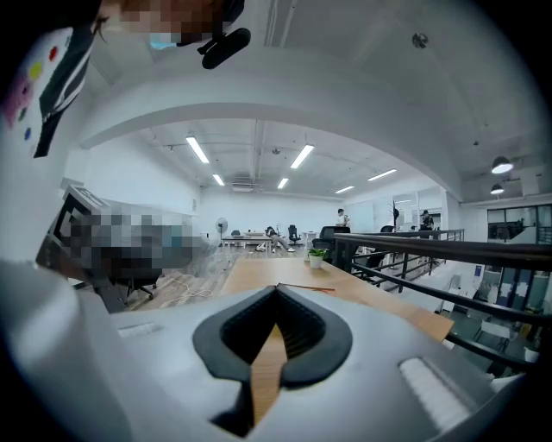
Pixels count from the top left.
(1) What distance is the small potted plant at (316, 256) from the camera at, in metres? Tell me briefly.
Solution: Close to 0.9 metres.
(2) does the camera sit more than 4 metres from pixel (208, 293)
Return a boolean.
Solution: False
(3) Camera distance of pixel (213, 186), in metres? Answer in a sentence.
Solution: Its depth is about 5.9 metres.
